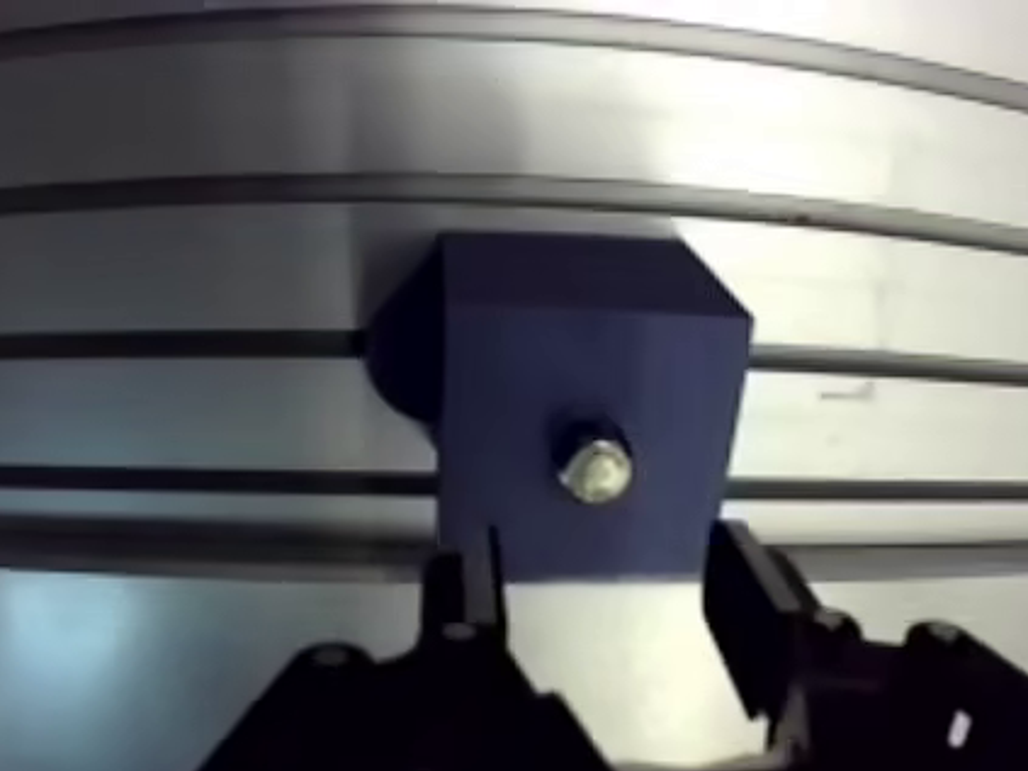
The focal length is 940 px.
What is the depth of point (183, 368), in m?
0.291
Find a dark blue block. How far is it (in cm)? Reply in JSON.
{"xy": [591, 402], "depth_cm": 22.1}
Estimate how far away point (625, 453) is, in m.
0.221
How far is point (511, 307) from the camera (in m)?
0.211
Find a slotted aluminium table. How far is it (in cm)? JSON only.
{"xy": [25, 266], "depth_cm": 27.2}
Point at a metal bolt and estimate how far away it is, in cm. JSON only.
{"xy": [591, 463], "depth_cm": 22.2}
